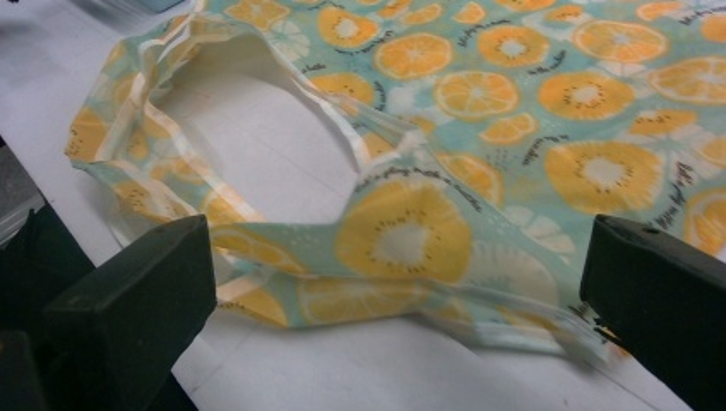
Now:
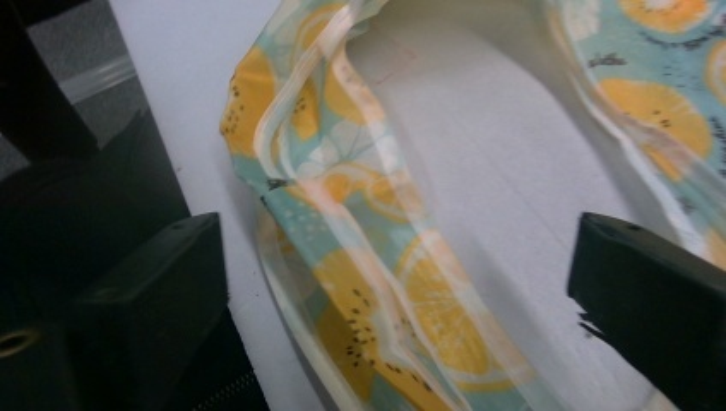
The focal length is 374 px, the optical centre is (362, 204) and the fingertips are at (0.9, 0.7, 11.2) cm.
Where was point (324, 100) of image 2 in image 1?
[145, 131]
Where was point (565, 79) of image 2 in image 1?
[291, 83]
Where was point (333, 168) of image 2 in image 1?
[155, 165]
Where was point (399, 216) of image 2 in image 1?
[198, 180]
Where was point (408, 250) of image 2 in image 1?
[206, 197]
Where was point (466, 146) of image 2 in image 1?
[241, 134]
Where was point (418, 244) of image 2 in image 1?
[212, 192]
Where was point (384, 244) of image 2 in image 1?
[191, 197]
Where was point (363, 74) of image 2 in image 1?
[170, 112]
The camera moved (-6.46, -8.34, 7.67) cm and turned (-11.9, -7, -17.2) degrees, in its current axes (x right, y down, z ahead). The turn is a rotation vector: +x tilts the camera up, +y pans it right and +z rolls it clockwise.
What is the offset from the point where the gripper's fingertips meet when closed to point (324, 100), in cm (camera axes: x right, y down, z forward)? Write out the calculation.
Same point in image 1: (145, 131)
Lens distortion: small
With the camera's turn undone = (145, 131) rotated by (11.9, 7, 17.2) degrees = (230, -4)
Shift in y = -4 − 100 = -104 px
Pixels from centre = -4 − 204 = -208 px
Depth = (focal length × move down − pixels from centre × move ahead) / shift = (374 × (-8.34) − (-208) × 7.67) / (-104) = (-3119.16 − (-1595.36)) / (-104) = -1523.8 / (-104) = 14.7 cm
Right of the camera = (x − centre x) × depth / focal length = (324 − 362) × 14.7 / 374 = -1.5 cm
Down from the camera = (y − centre y) × depth / focal length = (100 − 204) × 14.7 / 374 = -4.1 cm
From the fingertips = (right, down, depth) − fingertips = (-1.5, -4.1, 14.7) − (0.9, 0.7, 11.2) = (-2.4, -4.8, 3.5) cm
If I closed now, would that point be between the fingertips? no
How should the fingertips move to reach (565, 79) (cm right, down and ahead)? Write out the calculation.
Same point in image 1: (291, 83)
Lens distortion: small
With the camera's turn undone = (291, 83) rotated by (11.9, 7, 17.2) degrees = (387, -18)
Shift in x = 387 − 565 = -178 px
Pixels from centre = 387 − 362 = 25 px
Depth = (focal length × move right − pixels from centre × move ahead) / shift = (374 × (-6.46) − 25 × 7.67) / (-178) = (-2416.04 − 191.75) / (-178) = -2607.79 / (-178) = 14.7 cm
Right of the camera = (x − centre x) × depth / focal length = (565 − 362) × 14.7 / 374 = 8.0 cm
Down from the camera = (y − centre y) × depth / focal length = (79 − 204) × 14.7 / 374 = -4.9 cm
From the fingertips = (right, down, depth) − fingertips = (8.0, -4.9, 14.7) − (0.9, 0.7, 11.2) = (7.1, -5.6, 3.5) cm
If I closed now, would that point be between the fingertips? no
